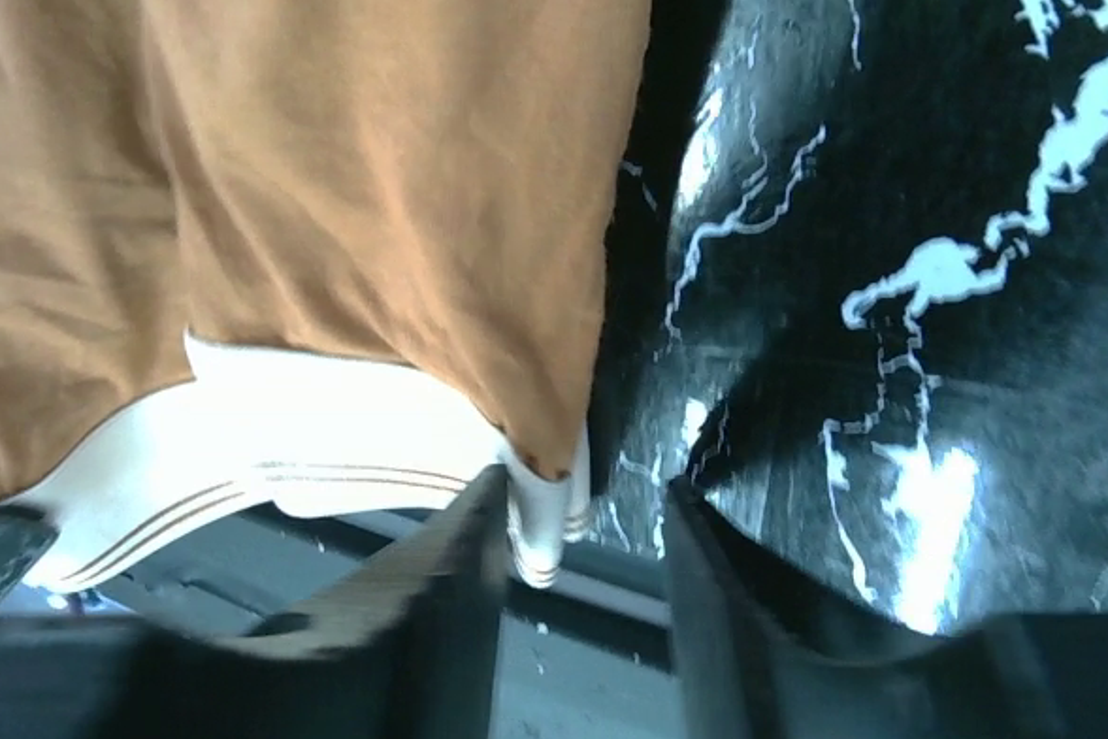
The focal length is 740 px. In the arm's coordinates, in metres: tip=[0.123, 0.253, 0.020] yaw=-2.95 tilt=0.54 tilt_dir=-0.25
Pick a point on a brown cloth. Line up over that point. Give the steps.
Brown cloth: pixel (328, 144)
Where the gripper would land: (581, 492)
Offset right in the image ≈ -0.033 m
Offset up in the image ≈ 0.070 m
Image right, in the arm's axes = (cos(yaw), sin(yaw)) = (cos(-2.95), sin(-2.95)) = (-0.982, -0.190)
Image up, in the arm's axes = (-sin(yaw), cos(yaw)) = (0.190, -0.982)
Move = offset right × image right + offset up × image up = -0.033 × (-0.982, -0.190) + 0.070 × (0.190, -0.982) = (0.046, -0.062) m
New position = tip + move = (0.123, 0.253) + (0.046, -0.062) = (0.169, 0.191) m
Length of the move = √(0.046² + (-0.062)²) = 0.077 m
Lined up before moving (within 0.02 m)? 0.077 ≥ 0.02, so no
